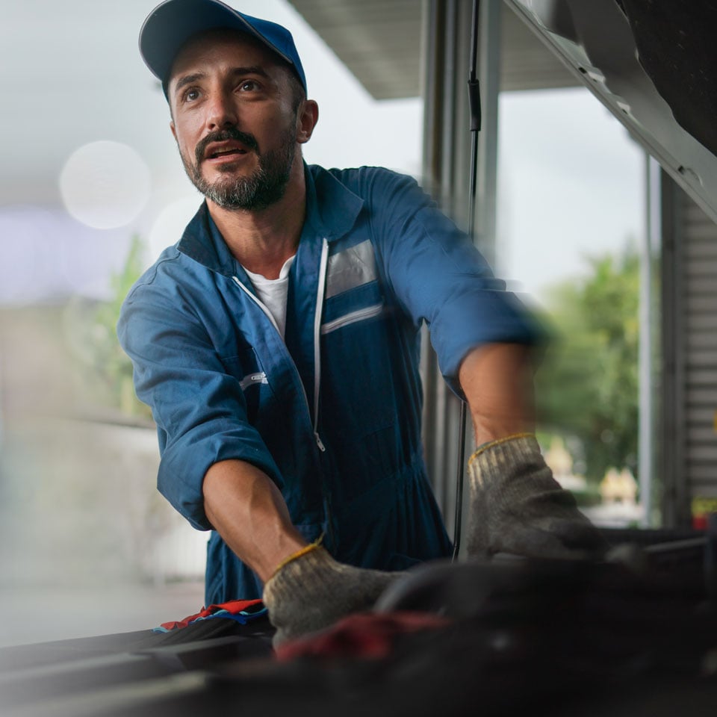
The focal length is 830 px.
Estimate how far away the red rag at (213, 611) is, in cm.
105.8
